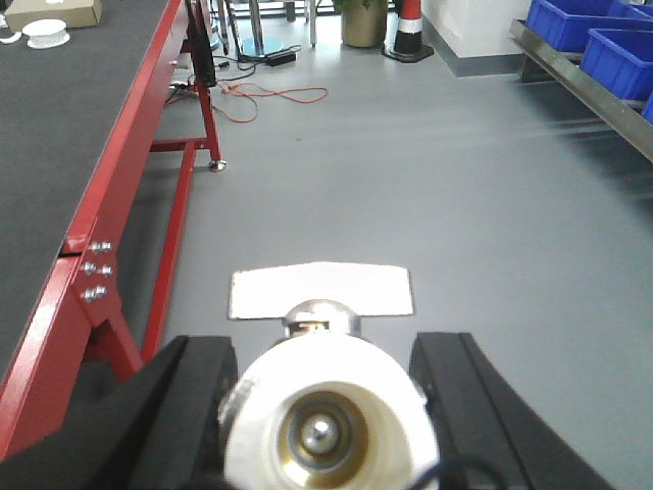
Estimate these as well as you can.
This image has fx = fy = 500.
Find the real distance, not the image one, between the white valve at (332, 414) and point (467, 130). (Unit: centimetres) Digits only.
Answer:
246
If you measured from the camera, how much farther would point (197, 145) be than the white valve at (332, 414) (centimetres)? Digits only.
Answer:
202
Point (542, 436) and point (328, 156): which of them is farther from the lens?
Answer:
point (328, 156)
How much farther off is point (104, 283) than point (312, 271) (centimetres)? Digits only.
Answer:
60
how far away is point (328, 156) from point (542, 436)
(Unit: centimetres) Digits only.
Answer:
224
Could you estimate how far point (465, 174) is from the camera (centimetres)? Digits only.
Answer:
211
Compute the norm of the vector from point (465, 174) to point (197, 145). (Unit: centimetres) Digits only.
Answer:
113
